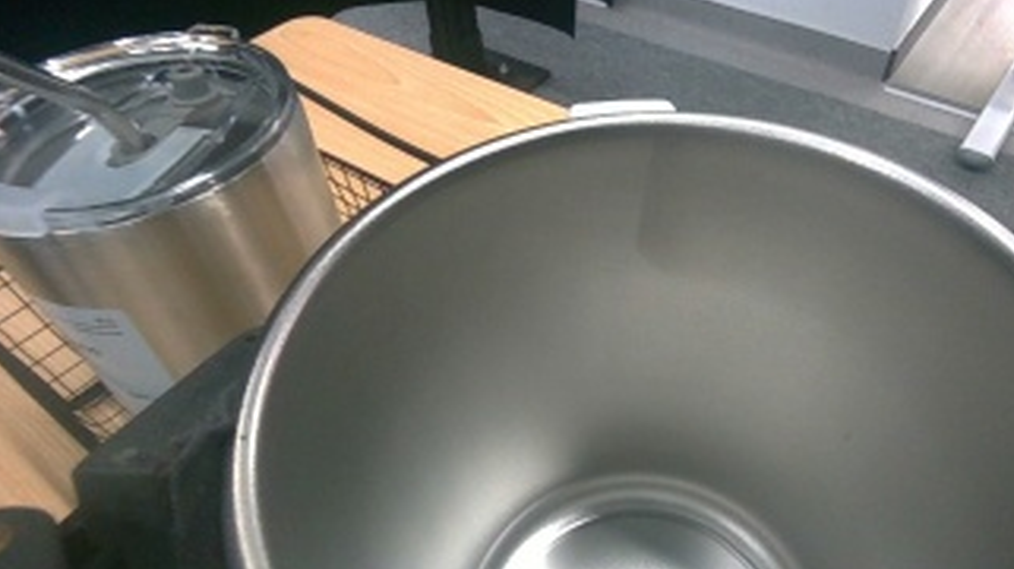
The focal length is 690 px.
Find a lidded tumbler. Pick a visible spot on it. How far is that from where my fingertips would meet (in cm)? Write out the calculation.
Where the fingertips would meet: pixel (640, 355), depth: about 11.2 cm
Lidded tumbler: pixel (140, 194), depth: about 16.0 cm
Forward = object depth - fingertip depth = 16.0 - 11.2 = 4.8 cm
Right of the fingertips: about -11.3 cm
Down from the fingertips: about -3.4 cm
Distance = sqrt(forward^2 + right^2 + down^2) = sqrt(4.8^2 + (-11.3)^2 + (-3.4)^2) = 12.7 cm
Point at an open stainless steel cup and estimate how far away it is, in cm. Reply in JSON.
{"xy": [709, 399], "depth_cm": 10.4}
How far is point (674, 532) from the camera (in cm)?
10.9
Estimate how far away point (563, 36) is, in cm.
183.7
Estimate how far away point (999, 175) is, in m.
1.450
